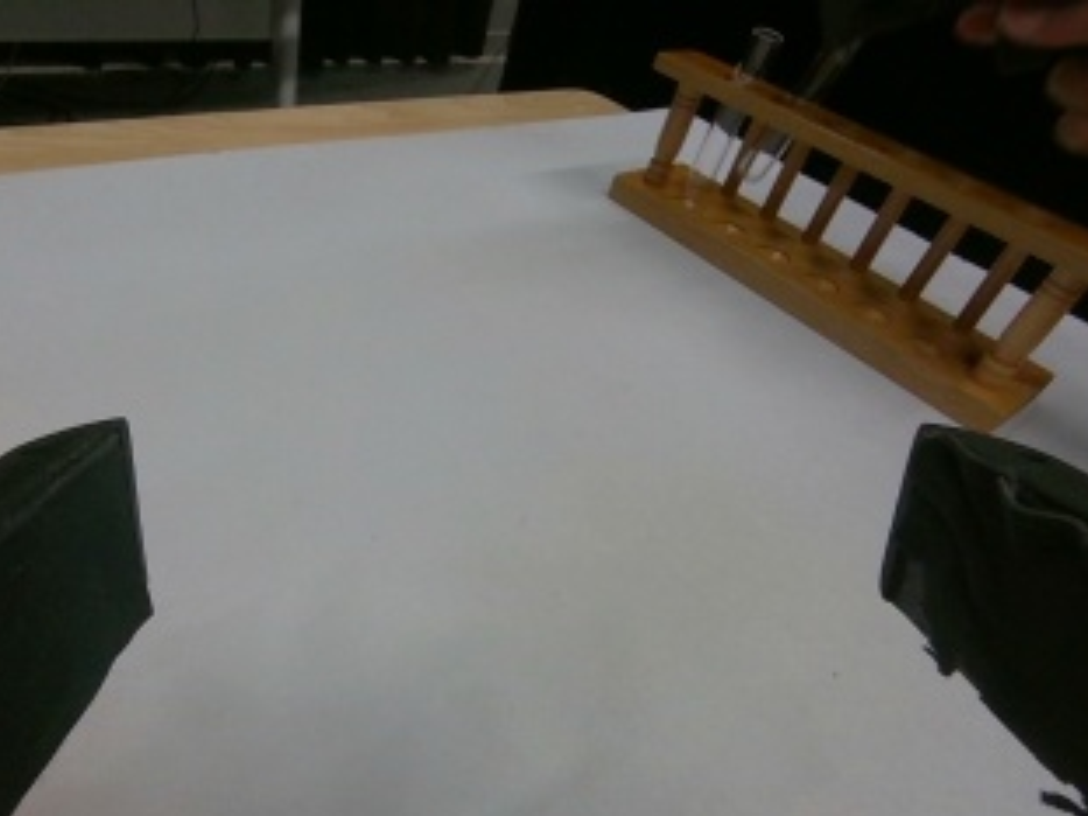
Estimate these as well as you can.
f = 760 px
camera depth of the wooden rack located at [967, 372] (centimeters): 35.0
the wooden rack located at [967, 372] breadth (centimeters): 8.9
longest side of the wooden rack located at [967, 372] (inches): 8.4
